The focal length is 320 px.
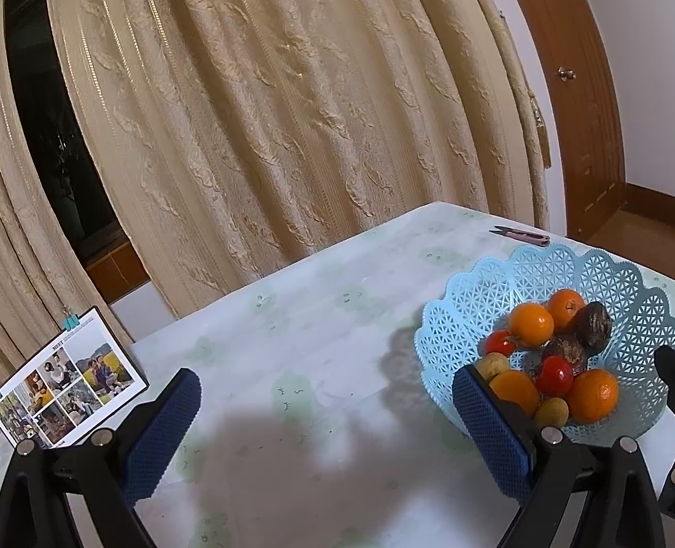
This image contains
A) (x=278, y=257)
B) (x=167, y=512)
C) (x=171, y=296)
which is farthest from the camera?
(x=278, y=257)

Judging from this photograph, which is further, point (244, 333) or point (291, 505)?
point (244, 333)

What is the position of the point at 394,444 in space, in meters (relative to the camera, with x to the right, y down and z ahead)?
(0.044, 0.127, 0.209)

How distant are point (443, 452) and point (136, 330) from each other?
814mm

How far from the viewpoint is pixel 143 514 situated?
0.619ft

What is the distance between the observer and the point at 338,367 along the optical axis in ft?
1.000

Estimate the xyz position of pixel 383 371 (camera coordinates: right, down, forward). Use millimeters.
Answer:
(43, 90, 280)

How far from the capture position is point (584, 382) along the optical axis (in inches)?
5.92

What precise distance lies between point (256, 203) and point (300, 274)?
314 millimetres

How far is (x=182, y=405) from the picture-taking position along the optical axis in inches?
3.46

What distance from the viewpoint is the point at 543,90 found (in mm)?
959

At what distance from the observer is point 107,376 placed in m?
0.347

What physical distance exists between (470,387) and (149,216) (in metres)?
0.703

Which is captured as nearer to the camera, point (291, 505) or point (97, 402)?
point (291, 505)

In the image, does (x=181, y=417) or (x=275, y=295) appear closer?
(x=181, y=417)

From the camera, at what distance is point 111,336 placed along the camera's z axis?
36.0cm

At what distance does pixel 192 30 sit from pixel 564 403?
857 millimetres

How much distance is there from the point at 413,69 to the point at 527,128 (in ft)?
1.326

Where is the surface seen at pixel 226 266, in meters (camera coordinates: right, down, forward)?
(-0.244, -0.017, 0.668)

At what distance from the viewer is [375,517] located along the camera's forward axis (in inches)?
6.34

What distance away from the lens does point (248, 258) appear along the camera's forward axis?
640 millimetres

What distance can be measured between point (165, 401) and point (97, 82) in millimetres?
758

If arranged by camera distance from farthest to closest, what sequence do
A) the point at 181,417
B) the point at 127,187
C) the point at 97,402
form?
the point at 127,187 → the point at 97,402 → the point at 181,417
